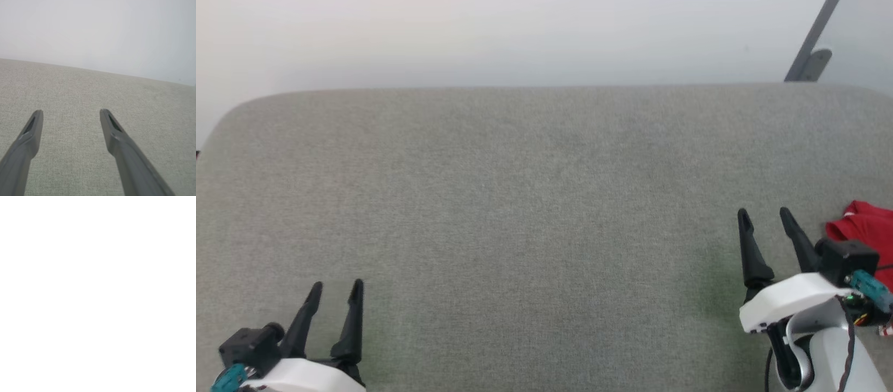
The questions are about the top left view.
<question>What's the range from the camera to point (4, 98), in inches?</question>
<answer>10.2 inches</answer>
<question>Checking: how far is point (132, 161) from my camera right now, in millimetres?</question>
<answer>72 millimetres</answer>
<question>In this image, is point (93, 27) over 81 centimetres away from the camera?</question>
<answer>no</answer>
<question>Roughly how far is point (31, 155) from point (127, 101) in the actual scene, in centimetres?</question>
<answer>28.9 centimetres</answer>
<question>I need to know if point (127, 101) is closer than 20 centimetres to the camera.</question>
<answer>no</answer>
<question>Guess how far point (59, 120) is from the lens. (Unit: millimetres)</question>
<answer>248 millimetres</answer>
